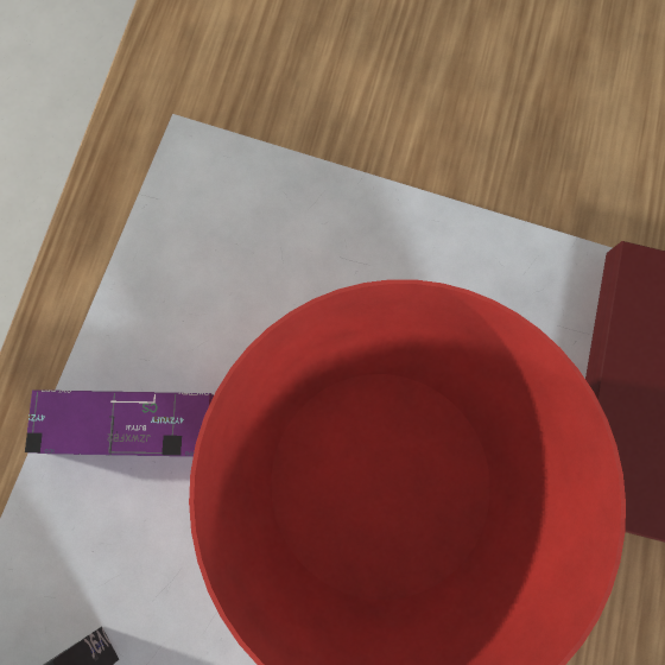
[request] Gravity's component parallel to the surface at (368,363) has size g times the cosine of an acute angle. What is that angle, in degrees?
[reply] 16
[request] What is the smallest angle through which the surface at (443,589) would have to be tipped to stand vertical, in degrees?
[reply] 17
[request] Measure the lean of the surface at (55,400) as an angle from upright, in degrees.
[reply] 90
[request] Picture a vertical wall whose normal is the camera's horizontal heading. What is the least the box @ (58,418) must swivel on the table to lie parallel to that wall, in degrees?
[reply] 1
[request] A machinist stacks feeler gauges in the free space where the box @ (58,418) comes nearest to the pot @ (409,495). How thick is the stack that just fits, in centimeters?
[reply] 2.6
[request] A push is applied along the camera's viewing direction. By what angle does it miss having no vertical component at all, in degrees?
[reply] 78
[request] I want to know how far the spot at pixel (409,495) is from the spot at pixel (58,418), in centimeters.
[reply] 22.8
